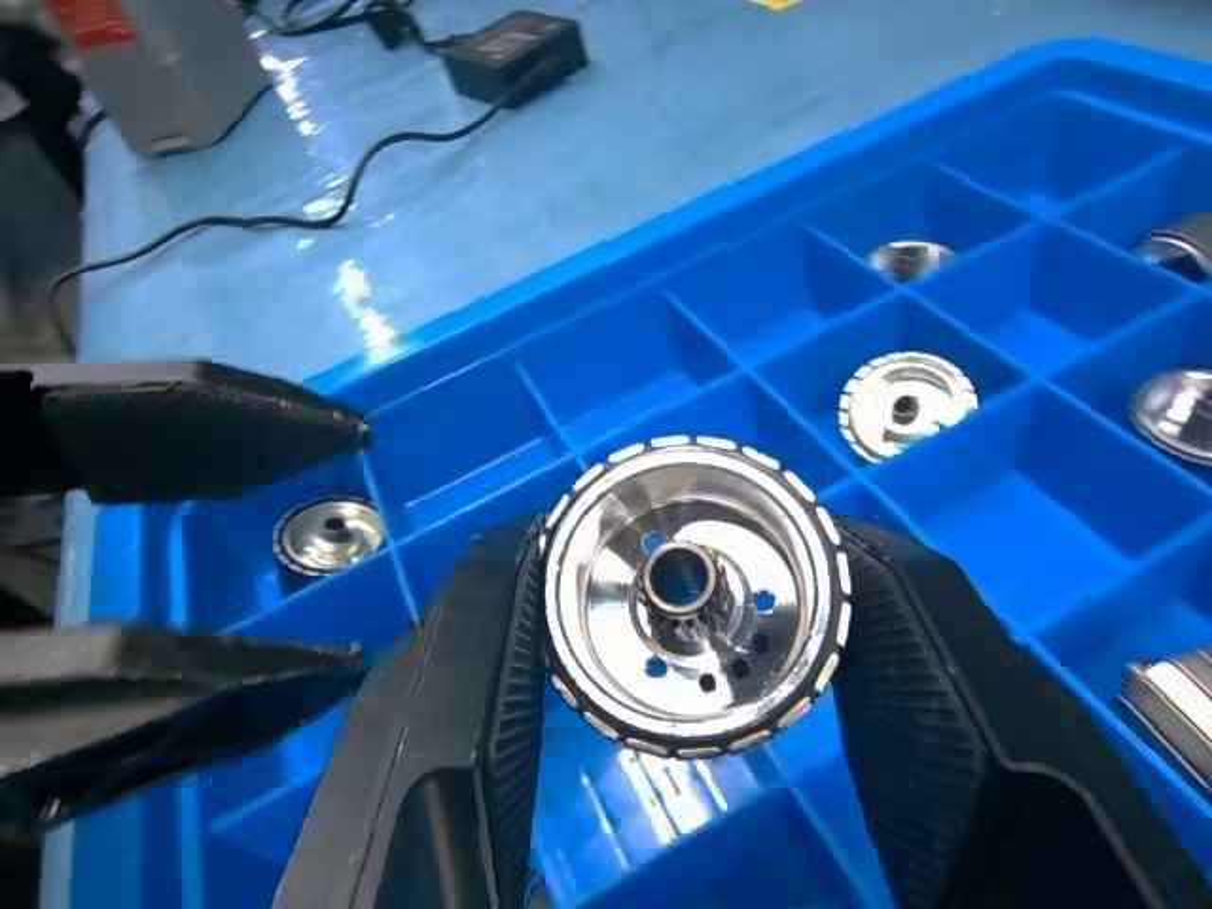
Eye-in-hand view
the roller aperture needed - 3.5 centimetres
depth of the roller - 9.2 centimetres
